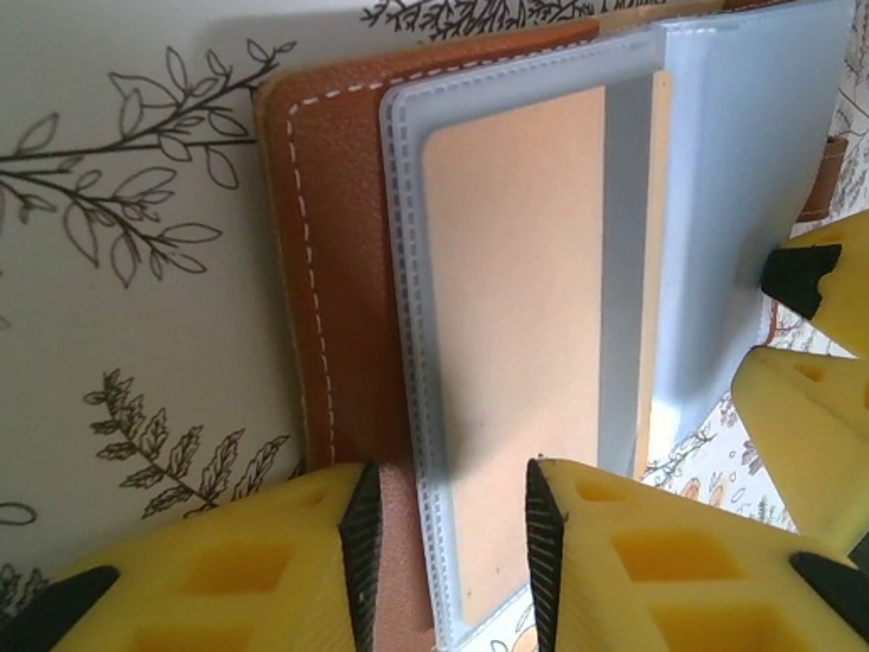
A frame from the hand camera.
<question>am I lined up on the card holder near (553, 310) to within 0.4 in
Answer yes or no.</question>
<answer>no</answer>
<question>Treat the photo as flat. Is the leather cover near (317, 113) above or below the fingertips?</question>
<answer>above</answer>
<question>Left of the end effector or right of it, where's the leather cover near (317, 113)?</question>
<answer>left</answer>
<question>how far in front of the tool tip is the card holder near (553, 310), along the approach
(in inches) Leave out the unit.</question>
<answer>0.8</answer>
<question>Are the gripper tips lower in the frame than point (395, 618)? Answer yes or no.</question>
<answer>no</answer>
